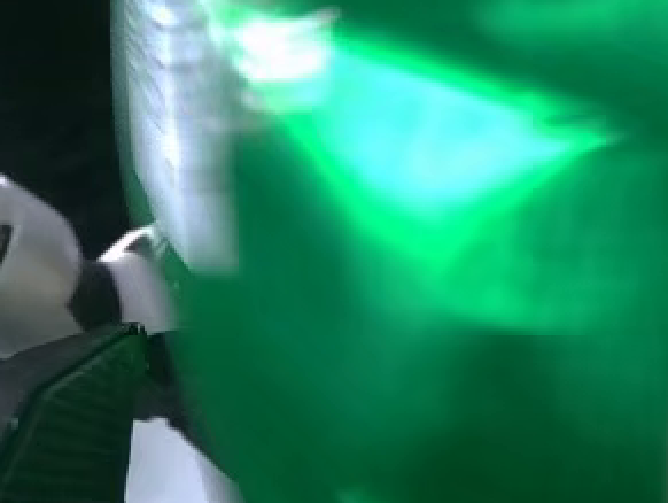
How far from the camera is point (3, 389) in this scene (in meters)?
0.08

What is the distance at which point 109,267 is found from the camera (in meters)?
0.41

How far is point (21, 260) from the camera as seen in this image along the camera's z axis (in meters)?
0.35

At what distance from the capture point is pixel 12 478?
7.0 cm

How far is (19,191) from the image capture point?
1.194 feet

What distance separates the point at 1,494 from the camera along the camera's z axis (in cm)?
6.8

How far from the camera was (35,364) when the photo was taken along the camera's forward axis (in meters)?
0.09
